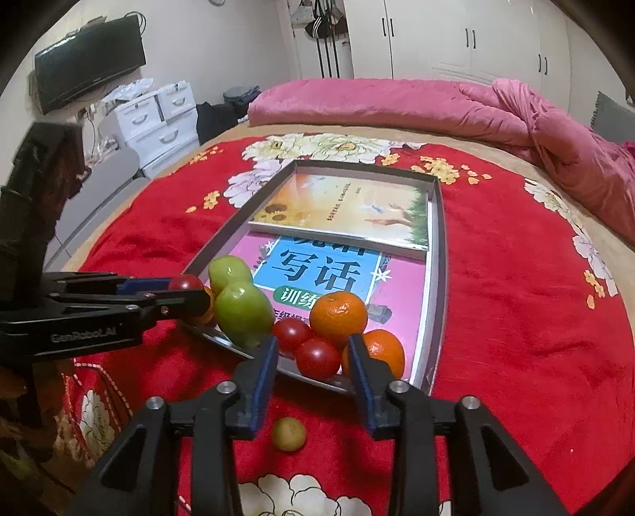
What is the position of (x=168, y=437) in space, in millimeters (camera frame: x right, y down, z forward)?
(-45, 49, 53)

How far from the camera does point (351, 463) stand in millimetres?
122

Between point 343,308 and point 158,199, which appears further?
point 158,199

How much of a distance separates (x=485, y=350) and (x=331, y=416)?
0.426 ft

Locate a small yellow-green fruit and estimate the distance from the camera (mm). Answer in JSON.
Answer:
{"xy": [289, 434], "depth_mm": 131}

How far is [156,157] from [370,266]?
143.9cm

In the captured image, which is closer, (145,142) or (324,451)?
(324,451)

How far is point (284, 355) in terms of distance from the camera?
6.58 inches

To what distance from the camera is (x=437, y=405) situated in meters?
0.070

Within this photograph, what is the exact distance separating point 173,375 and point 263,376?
0.473 ft

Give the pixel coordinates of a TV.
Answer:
(89,63)

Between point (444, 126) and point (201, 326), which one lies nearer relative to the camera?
point (201, 326)

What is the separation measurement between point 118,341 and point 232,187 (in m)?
0.332

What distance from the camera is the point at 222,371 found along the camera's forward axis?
174 millimetres

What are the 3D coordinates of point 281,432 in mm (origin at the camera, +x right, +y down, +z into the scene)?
(-21, 99, 133)

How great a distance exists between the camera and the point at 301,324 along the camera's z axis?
170mm

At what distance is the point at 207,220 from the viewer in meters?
0.304

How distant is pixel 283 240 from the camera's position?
0.267m

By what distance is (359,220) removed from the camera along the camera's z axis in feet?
0.859
